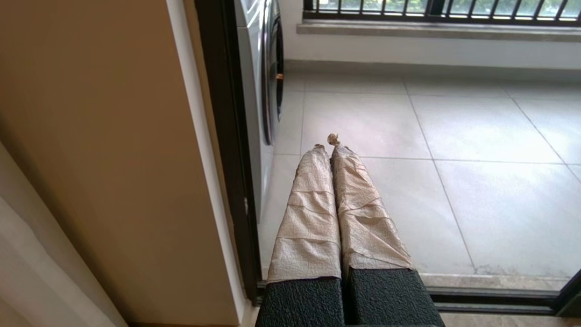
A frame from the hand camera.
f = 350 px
Query: How far is the floor track at (491, 298) from where the picture was taken?
Result: 38.4 inches
Query: distance camera point (351, 0)
Result: 80.0 inches
Query: From where this photo was taken, how far away is point (129, 263)?
Result: 28.0 inches
